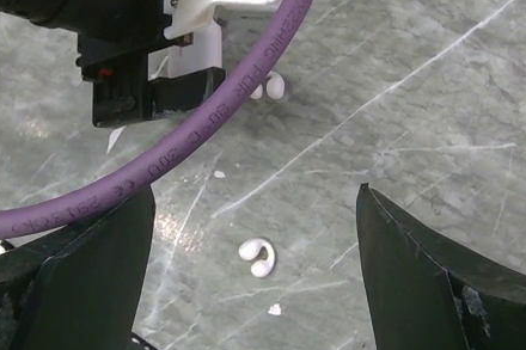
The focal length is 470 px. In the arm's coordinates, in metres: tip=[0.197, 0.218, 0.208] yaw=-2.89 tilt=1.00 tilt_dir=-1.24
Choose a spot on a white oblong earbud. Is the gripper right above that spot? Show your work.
White oblong earbud: at (251, 249)
Where the gripper would land: (298, 197)
Error right in the picture ≈ -0.032 m
Error up in the picture ≈ -0.037 m
Picture right, in the arm's axes = (cos(yaw), sin(yaw)) = (cos(-2.89), sin(-2.89)) = (-0.969, -0.249)
Picture up, in the arm's axes = (-sin(yaw), cos(yaw)) = (0.249, -0.969)
Move = error right × picture right + error up × picture up = -0.032 × (-0.969, -0.249) + (-0.037) × (0.249, -0.969) = (0.022, 0.044) m
Target = tip + move = (0.197, 0.218) + (0.022, 0.044) = (0.219, 0.262) m
Distance to move = √(0.022² + 0.044²) = 0.049 m
Lined up (within 0.02 m)? 0.049 ≥ 0.02, so no
